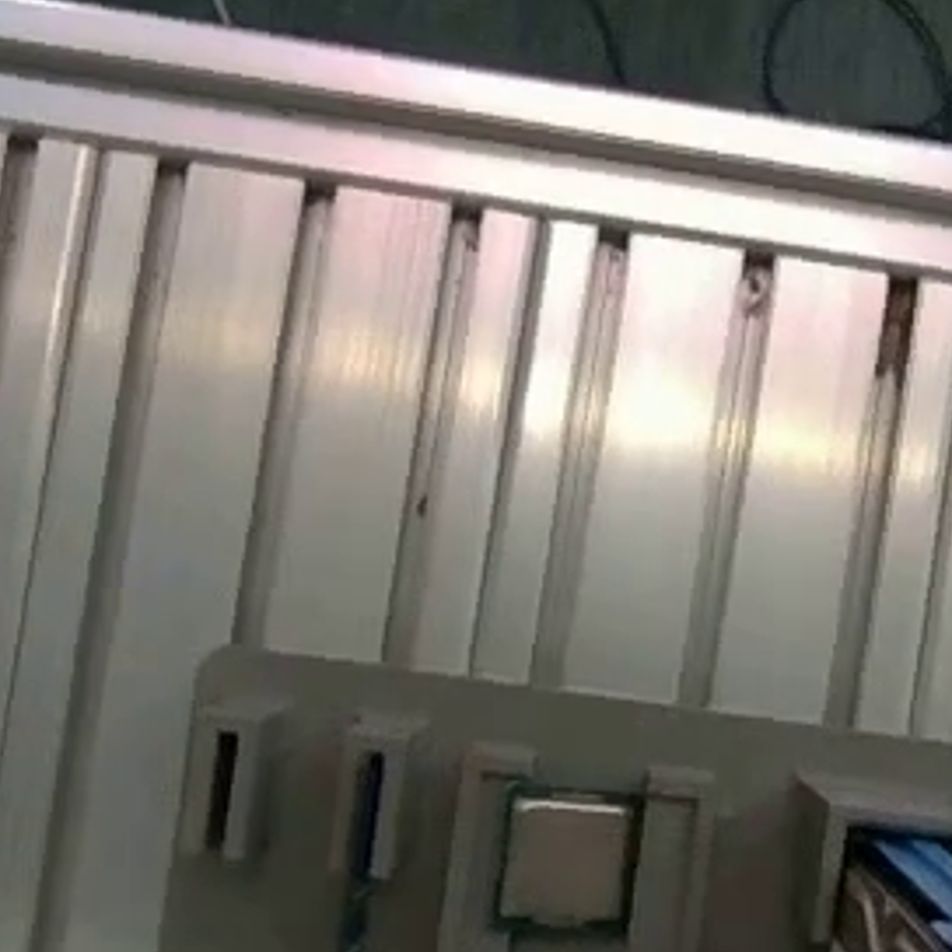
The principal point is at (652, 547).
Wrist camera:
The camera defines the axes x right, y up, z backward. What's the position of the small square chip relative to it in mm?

(-22, -79, -352)

